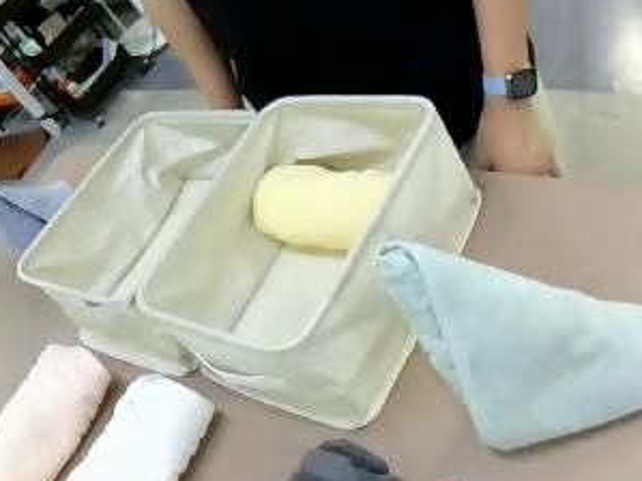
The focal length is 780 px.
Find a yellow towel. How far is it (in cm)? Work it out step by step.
Position in the image: (308, 207)
Opposite edges: (317, 247), (323, 168)
Size in pixels = √((323 - 317)² + (247 - 168)²) = 79 px
True size ≈ 8.2 cm
Distance from the camera = focal length · true size / size in pixels = 780 · 8.2 / 79 = 81.0 cm
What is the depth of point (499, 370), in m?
0.530
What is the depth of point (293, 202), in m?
0.785
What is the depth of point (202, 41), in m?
0.950
